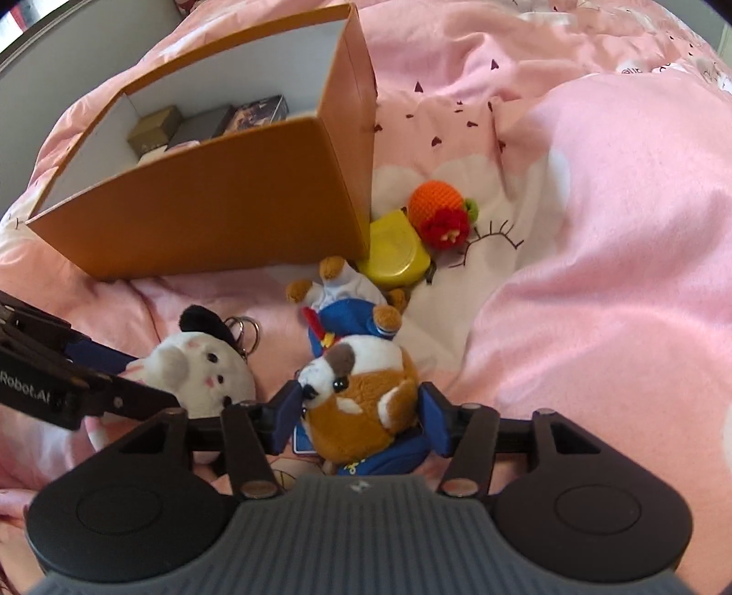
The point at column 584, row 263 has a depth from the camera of 15 cm.
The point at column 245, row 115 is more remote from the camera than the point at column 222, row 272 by 6 cm.
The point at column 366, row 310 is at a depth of 19 cm.
